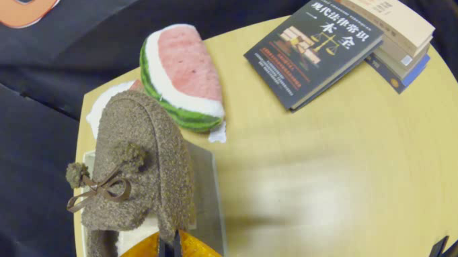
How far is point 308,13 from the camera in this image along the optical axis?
383 millimetres

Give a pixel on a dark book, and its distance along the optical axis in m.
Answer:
[313, 49], 0.377 m

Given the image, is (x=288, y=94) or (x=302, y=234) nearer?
(x=302, y=234)

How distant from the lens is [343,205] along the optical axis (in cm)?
33.0

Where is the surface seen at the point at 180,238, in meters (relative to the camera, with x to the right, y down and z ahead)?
(-0.027, 0.081, 0.118)

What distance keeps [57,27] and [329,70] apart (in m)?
0.754

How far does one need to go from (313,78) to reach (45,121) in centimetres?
104.1

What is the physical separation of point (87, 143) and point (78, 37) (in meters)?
0.414

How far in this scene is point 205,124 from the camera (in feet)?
1.349

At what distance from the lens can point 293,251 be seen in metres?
0.322

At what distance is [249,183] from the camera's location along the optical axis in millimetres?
404

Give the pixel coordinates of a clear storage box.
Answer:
(209, 187)

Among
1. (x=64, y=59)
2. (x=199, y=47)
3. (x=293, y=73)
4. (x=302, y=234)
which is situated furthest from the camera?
(x=64, y=59)

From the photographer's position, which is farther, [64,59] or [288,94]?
[64,59]

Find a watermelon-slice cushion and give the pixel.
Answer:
(183, 76)

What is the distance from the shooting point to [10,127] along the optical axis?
55.1cm

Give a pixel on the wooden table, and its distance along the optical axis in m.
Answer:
(347, 195), 0.335 m

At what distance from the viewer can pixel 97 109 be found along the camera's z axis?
0.450 m

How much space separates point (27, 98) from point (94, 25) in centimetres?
52.5

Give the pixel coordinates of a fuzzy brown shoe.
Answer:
[143, 160]

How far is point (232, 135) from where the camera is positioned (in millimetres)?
453

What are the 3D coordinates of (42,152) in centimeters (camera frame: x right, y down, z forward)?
(-82.7, 11.9, 70.0)
